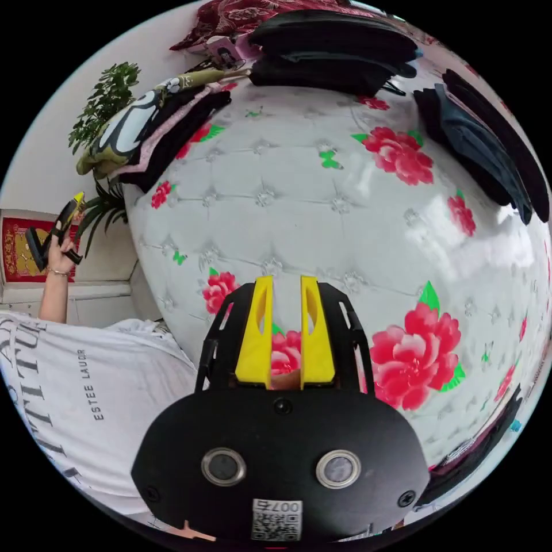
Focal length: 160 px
Depth to the surface at (180, 198), please. (in centimetres)
Answer: 28.6 centimeters
The surface at (305, 187) is less than 50 centimeters from camera, true?
Answer: Yes
please estimate depth for the surface at (399, 188)
(in centimetres)
Answer: 17.5 centimeters
